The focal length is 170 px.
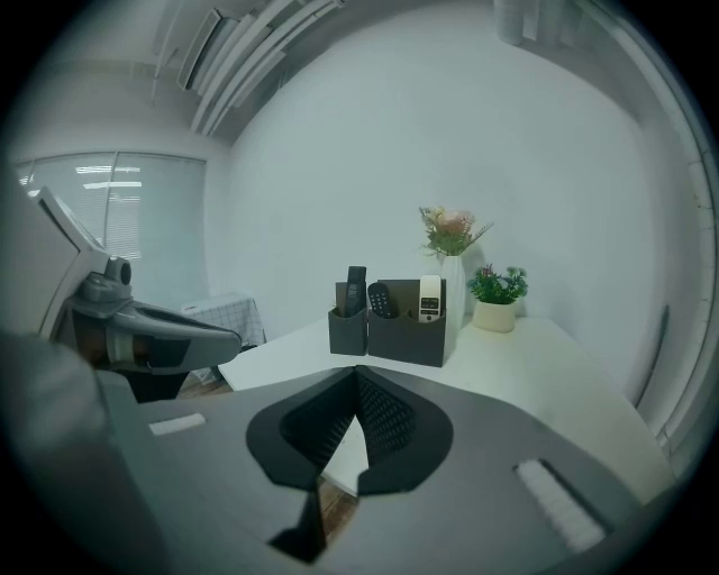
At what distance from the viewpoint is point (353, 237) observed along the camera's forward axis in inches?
30.23

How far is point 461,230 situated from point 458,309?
21.0cm

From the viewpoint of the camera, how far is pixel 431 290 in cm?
32.3

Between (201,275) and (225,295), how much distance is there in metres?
0.382

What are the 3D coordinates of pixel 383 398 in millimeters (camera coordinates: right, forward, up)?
(12, 74, -56)

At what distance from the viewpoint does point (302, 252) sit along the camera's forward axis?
3.171 feet

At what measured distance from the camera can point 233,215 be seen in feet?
4.925

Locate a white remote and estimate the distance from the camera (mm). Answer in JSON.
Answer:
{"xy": [429, 298], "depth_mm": 323}

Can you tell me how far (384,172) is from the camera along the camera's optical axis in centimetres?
63.9

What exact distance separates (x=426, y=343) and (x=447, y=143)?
2.299 ft

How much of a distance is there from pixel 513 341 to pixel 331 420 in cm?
47.0

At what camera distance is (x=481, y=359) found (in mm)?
290

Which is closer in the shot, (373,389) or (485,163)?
(373,389)

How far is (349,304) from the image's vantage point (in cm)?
39.9

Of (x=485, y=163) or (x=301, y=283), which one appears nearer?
(x=485, y=163)

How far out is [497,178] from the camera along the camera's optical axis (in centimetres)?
42.7

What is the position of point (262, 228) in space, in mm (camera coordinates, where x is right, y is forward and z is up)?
(-752, 1190, 440)

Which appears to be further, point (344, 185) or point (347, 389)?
point (344, 185)

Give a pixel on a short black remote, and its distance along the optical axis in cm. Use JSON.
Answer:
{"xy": [382, 300], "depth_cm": 35.2}
